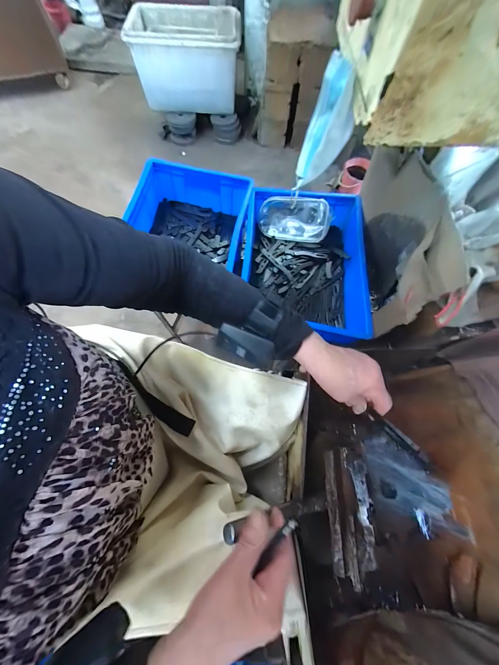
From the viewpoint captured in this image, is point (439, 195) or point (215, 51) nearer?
point (439, 195)

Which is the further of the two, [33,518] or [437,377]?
[437,377]

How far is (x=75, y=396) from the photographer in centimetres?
18.5

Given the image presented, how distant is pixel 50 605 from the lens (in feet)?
0.492

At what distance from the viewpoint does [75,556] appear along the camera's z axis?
0.537ft

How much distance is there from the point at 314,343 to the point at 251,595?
0.246 metres

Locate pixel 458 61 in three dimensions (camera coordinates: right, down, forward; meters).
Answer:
(0.211, -0.274, 0.232)

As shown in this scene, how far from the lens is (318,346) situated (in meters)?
0.296

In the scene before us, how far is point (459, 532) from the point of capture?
12.59 inches

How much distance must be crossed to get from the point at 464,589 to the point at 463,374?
0.957 feet

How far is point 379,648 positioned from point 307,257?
2.440 feet

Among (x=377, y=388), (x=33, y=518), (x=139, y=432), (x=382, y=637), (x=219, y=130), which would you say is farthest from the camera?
(x=219, y=130)

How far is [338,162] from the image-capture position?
1.571m

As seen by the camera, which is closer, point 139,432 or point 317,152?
point 139,432

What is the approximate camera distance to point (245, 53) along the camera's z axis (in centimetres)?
173.5

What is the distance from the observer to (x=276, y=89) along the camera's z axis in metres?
1.442

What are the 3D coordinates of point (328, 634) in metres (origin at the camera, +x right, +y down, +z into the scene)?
(0.128, 0.490, 0.373)

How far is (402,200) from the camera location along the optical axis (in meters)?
0.508

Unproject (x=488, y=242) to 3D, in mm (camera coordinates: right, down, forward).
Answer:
(381, -143, 366)

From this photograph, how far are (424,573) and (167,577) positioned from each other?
41.4 cm

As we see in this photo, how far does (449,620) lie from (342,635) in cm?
16.5

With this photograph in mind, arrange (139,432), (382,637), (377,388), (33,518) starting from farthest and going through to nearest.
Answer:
(382,637) → (377,388) → (139,432) → (33,518)

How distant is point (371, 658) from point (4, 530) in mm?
495
